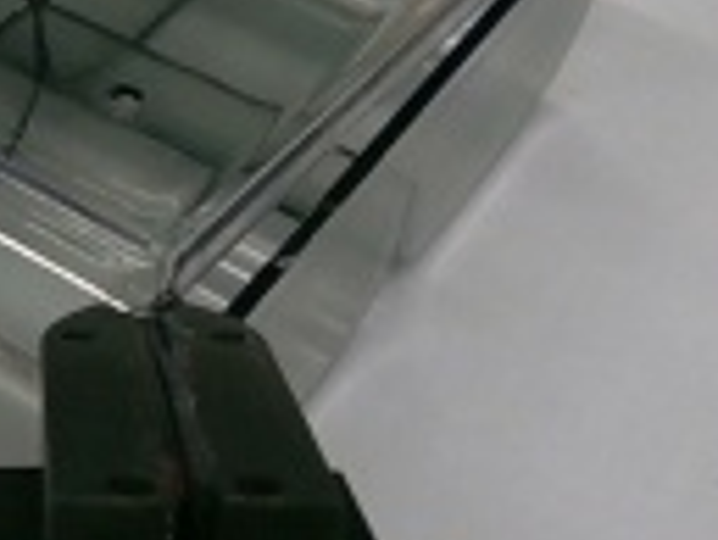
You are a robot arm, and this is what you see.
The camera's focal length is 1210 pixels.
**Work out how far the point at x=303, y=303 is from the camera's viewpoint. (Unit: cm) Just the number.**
13.7

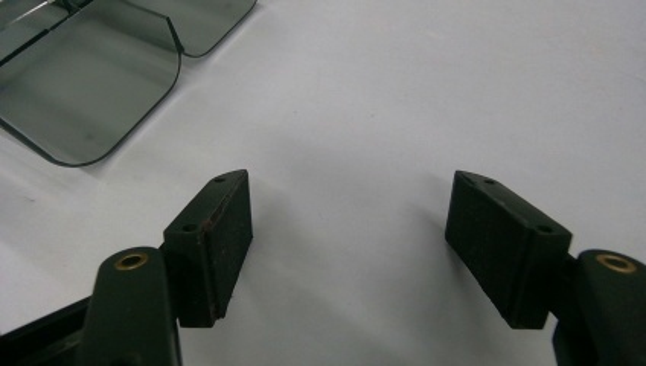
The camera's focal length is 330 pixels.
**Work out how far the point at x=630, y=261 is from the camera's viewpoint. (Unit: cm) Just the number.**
6.0

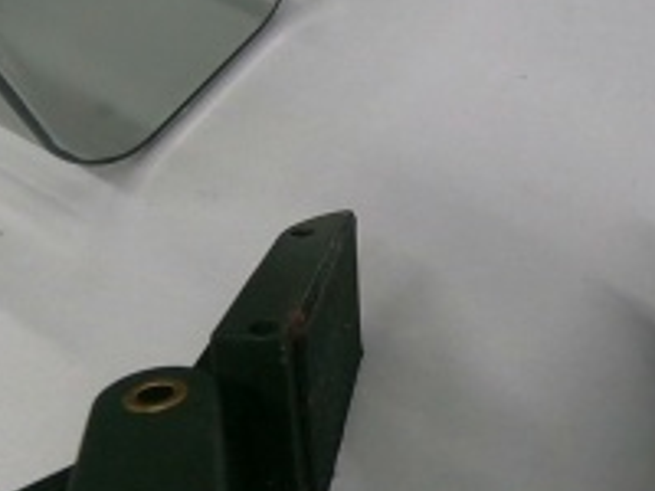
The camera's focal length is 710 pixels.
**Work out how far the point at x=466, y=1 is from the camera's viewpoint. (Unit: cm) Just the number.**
14.3

